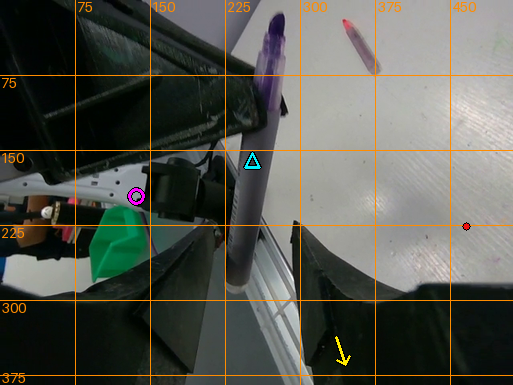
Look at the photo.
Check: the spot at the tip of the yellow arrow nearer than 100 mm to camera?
Yes.
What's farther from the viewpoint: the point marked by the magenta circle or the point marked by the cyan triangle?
The point marked by the magenta circle.
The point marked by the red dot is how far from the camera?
276 mm.
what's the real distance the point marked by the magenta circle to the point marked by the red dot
383 mm.
